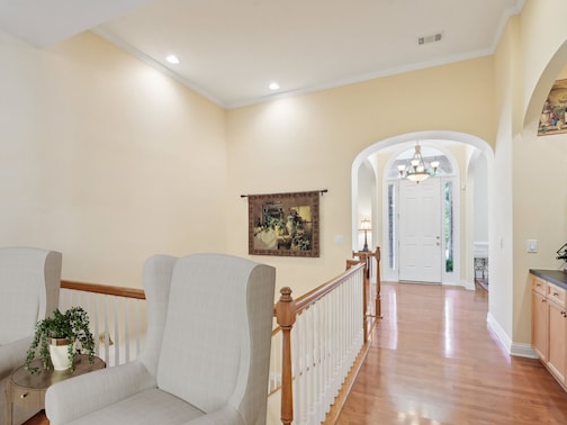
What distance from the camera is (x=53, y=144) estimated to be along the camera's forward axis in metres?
2.89

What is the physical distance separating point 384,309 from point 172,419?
4157 mm

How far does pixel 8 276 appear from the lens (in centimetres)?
219

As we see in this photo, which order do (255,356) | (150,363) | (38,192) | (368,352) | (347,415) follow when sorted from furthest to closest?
(368,352), (38,192), (347,415), (150,363), (255,356)

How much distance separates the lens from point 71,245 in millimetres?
2979

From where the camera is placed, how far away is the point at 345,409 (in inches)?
89.4

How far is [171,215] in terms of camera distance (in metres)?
4.12

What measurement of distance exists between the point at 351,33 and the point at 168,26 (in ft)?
6.28

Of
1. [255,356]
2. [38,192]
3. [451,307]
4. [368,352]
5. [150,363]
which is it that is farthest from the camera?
[451,307]

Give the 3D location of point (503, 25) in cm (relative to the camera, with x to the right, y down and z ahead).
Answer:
(227, -192, 316)

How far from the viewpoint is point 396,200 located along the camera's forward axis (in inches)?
285

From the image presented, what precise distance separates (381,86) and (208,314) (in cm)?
386

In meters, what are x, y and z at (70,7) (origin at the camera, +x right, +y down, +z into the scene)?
(-1.55, -1.50, 2.32)

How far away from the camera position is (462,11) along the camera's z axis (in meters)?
2.99

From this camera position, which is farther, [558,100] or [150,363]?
[558,100]

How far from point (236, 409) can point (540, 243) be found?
3.25 metres

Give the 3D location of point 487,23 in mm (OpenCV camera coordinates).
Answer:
(2103, -1944, 3165)

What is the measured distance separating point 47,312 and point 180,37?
2948 millimetres

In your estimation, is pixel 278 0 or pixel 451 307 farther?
pixel 451 307

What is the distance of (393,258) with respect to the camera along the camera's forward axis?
722 centimetres

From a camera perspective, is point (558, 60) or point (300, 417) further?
point (558, 60)

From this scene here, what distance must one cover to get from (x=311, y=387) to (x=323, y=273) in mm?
2593

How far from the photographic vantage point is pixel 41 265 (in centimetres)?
215
